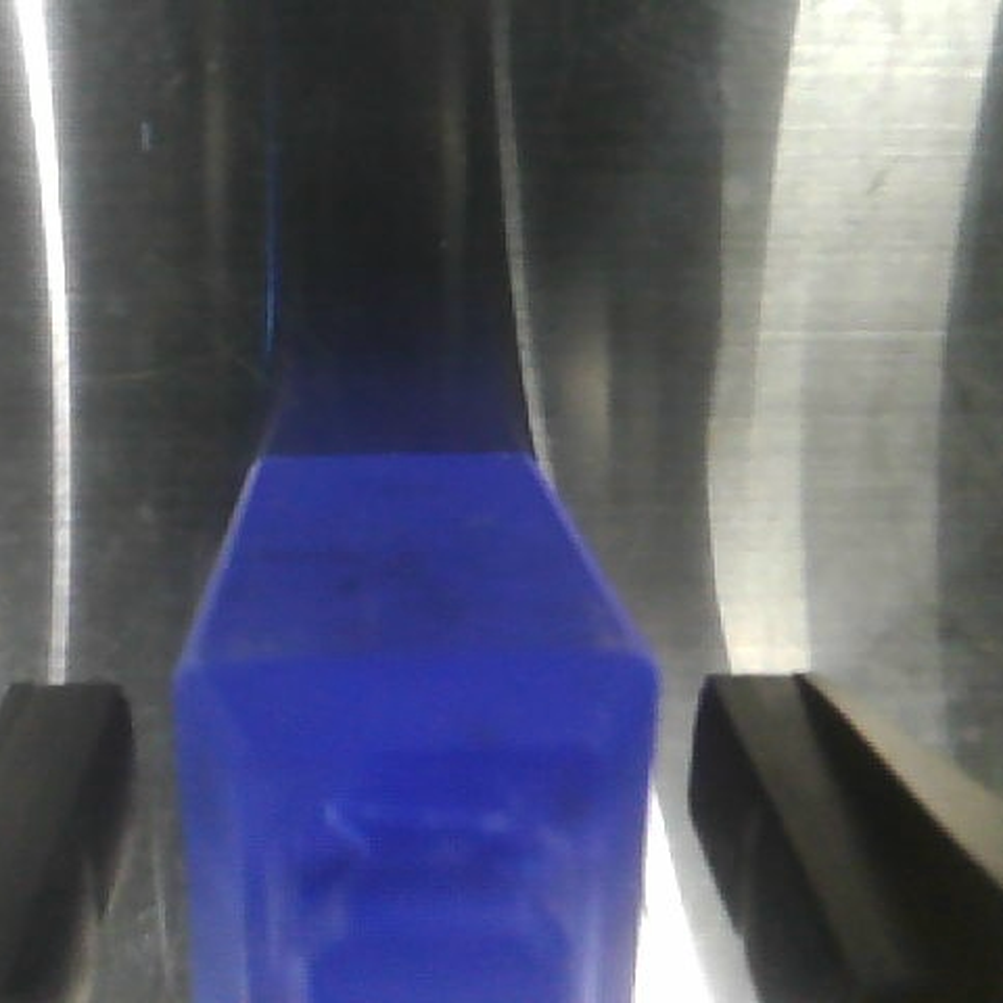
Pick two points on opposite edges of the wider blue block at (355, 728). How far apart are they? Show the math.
Actual size: about 4.4 cm
Edges: (180, 728), (652, 728)
Size in pixels = 652 - 180 = 472 px
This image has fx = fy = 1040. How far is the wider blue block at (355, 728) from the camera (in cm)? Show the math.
Distance from the camera = focal length * actual size / size in pixels = 1040 * 4.4 / 472 = 9.7 cm
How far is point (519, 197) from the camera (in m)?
0.155
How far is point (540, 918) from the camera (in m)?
0.096
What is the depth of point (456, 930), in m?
0.096
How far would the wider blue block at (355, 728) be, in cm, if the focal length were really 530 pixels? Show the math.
Distance from the camera = focal length * actual size / size in pixels = 530 * 4.4 / 472 = 4.9 cm
